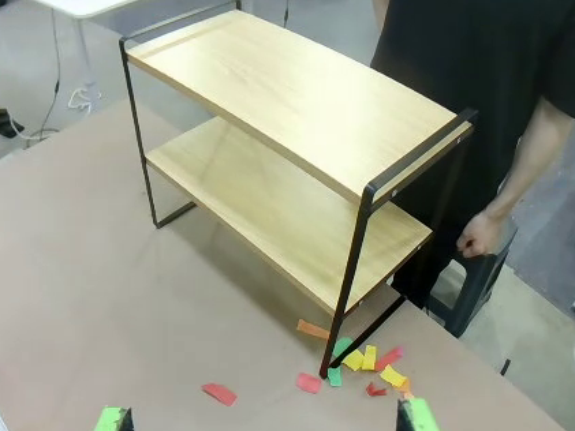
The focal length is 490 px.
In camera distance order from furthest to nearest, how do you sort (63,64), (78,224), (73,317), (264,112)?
(63,64) > (78,224) > (73,317) > (264,112)

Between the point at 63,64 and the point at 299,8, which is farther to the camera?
the point at 299,8

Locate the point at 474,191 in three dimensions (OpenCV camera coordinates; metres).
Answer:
(0.348, -0.049, 0.875)

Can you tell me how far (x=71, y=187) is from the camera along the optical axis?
0.91 metres

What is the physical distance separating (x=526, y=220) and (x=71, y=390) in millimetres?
2178

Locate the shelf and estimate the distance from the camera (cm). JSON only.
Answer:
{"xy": [294, 90], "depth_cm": 55.2}

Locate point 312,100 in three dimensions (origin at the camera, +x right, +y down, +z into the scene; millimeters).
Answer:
(29, -128, 540)

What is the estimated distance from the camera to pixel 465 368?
69.3 centimetres

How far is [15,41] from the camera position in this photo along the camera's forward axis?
3226mm

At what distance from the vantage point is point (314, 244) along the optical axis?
63.4cm

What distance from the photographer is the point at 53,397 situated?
616 mm

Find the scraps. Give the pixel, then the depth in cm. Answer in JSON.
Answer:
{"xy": [361, 366], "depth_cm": 68.6}

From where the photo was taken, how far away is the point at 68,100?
262.1 cm

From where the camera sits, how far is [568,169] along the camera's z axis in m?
2.54

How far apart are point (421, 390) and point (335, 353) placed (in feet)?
0.46

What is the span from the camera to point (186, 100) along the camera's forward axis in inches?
105.34

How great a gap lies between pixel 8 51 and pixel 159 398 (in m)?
3.46

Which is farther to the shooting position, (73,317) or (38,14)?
(38,14)

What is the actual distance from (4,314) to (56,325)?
0.338 feet
